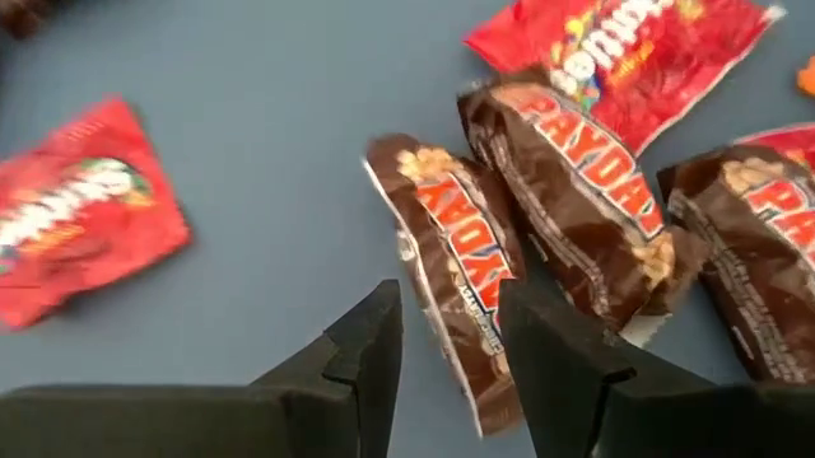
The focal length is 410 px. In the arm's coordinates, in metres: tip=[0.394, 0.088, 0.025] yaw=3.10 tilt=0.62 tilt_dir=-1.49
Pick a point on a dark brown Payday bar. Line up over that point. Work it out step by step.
Dark brown Payday bar: pixel (452, 255)
Spot straight below the gripper: (448, 307)
Offset right in the image ≈ 0.001 m
Offset up in the image ≈ 0.016 m
Image right, in the arm's axes = (cos(yaw), sin(yaw)) = (cos(3.10), sin(3.10)) = (-0.999, 0.042)
Image up, in the arm's axes = (-sin(yaw), cos(yaw)) = (-0.042, -0.999)
Move = offset right × image right + offset up × image up = 0.001 × (-0.999, 0.042) + 0.016 × (-0.042, -0.999) = (-0.002, -0.016) m
Goal = tip + move = (0.394, 0.088) + (-0.002, -0.016) = (0.392, 0.072) m
Length of the move = √((-0.002)² + (-0.016)²) = 0.016 m
Already lined up (within 0.02 m)? 0.016 < 0.02, so yes
